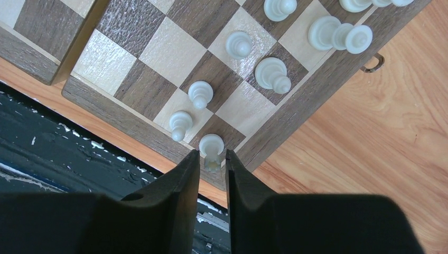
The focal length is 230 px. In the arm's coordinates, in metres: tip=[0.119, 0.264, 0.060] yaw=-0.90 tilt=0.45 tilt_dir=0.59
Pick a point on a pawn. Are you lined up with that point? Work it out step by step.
Pawn: pixel (271, 71)
Where the gripper would land: (212, 146)
Gap right in the picture ≈ 0.036 m
Gap up in the picture ≈ 0.052 m
Picture right, in the arm's axes = (cos(yaw), sin(yaw)) = (cos(-0.90), sin(-0.90)) = (0.622, -0.783)
Picture up, in the arm's axes = (-sin(yaw), cos(yaw)) = (0.783, 0.622)
Move = gap right · picture right + gap up · picture up = 0.036 · (0.622, -0.783) + 0.052 · (0.783, 0.622) = (0.063, 0.004) m
New position = tip + move = (0.119, 0.264) + (0.063, 0.004) = (0.182, 0.268) m
Length of the move = √(0.063² + 0.004²) = 0.063 m
Lined up (within 0.02 m)? 0.063 ≥ 0.02, so no
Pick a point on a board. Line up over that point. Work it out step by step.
Board: pixel (154, 50)
Where the gripper would land: (212, 146)
Gap right in the picture ≈ -0.034 m
Gap up in the picture ≈ 0.064 m
Picture right, in the arm's axes = (cos(yaw), sin(yaw)) = (cos(-0.90), sin(-0.90)) = (0.622, -0.783)
Picture up, in the arm's axes = (-sin(yaw), cos(yaw)) = (0.783, 0.622)
Move = gap right · picture right + gap up · picture up = -0.034 · (0.622, -0.783) + 0.064 · (0.783, 0.622) = (0.029, 0.066) m
New position = tip + move = (0.119, 0.264) + (0.029, 0.066) = (0.148, 0.330) m
Length of the move = √(0.029² + 0.066²) = 0.072 m
Lined up before the move (within 0.02 m)? 0.072 ≥ 0.02, so no
